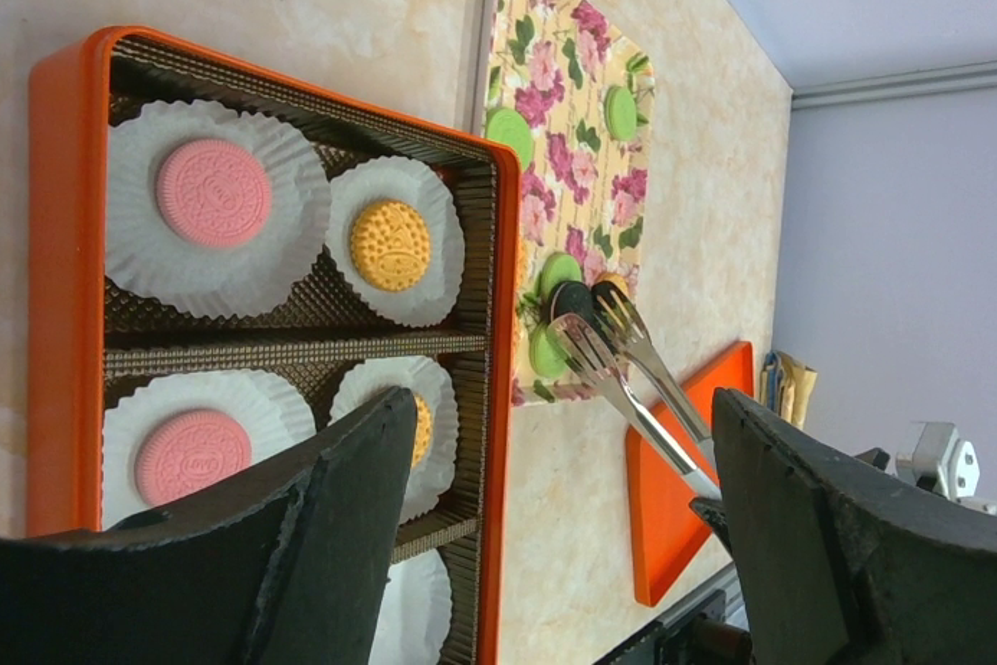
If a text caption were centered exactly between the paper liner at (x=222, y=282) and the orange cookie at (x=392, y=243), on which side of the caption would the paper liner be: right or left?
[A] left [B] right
A
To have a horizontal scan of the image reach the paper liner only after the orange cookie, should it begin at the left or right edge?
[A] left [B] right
B
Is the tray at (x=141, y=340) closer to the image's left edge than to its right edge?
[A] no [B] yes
B
